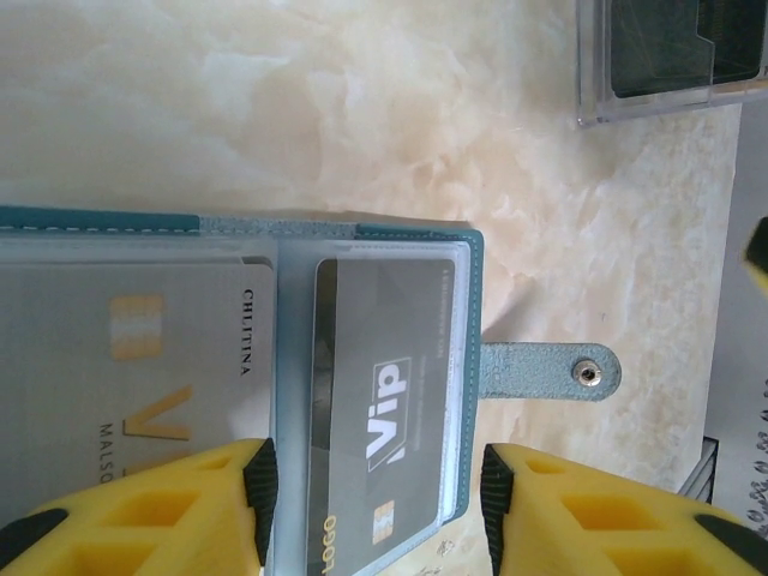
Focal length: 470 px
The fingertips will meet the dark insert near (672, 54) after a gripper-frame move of 12.2 cm to the right, 7.5 cm up and 15.0 cm forward.
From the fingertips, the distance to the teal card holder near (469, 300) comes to 7.7 cm.
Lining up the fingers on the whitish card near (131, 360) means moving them 4.3 cm to the left and 2.5 cm up.
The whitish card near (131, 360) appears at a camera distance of 8.2 cm.
